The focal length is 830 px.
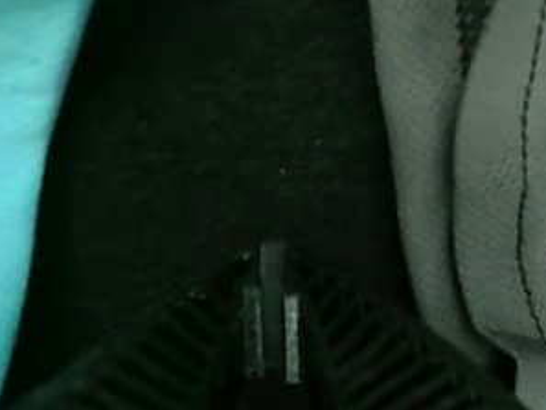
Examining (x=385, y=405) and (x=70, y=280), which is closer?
(x=385, y=405)

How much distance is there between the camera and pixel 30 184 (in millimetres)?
110

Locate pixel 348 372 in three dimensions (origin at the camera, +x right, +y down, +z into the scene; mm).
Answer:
(9, 19, 100)

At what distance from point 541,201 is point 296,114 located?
0.040 metres

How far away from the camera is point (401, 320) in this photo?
0.108 meters

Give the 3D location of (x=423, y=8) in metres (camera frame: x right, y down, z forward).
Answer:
(0.020, -0.026, 0.108)

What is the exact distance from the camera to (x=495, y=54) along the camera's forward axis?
112 mm

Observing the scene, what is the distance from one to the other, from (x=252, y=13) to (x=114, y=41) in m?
0.019

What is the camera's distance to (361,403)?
0.312 ft

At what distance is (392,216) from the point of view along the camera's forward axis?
131mm

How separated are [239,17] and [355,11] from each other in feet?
0.051

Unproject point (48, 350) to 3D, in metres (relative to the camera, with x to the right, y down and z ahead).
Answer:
(-0.037, 0.024, 0.147)

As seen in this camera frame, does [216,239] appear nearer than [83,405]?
No

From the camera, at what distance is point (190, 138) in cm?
12.2

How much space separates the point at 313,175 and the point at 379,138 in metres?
0.012

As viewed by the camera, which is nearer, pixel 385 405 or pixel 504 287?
pixel 385 405

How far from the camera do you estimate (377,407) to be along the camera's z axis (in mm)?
94

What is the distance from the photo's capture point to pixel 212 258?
137 mm

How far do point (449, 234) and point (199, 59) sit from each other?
0.048 metres

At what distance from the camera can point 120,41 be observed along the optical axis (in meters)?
0.111

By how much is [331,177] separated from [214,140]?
19 millimetres
